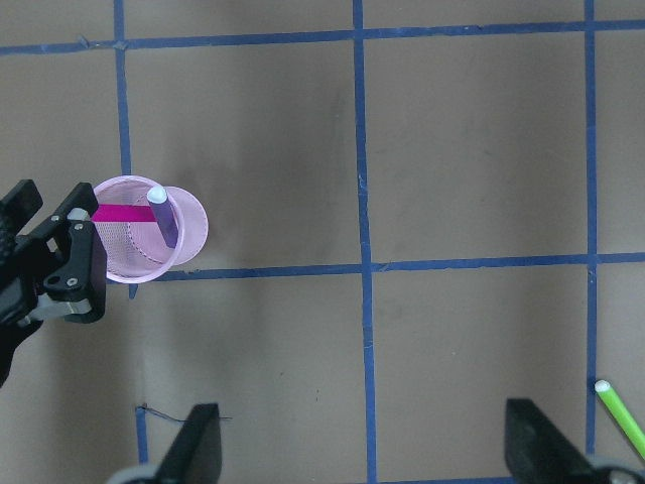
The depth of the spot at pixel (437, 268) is 19 in.
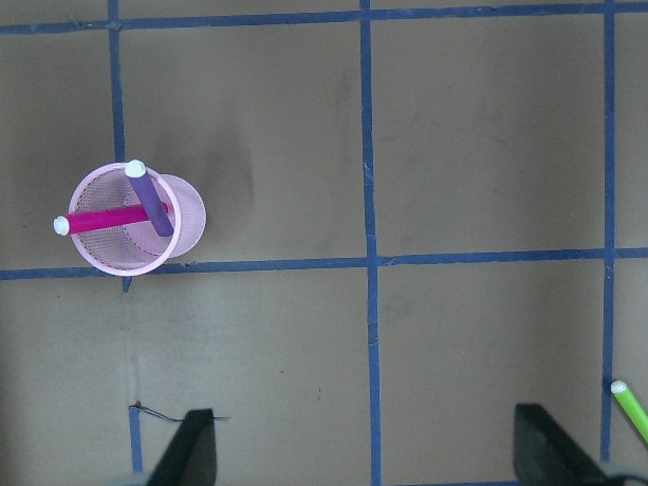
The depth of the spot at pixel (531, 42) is 18 in.
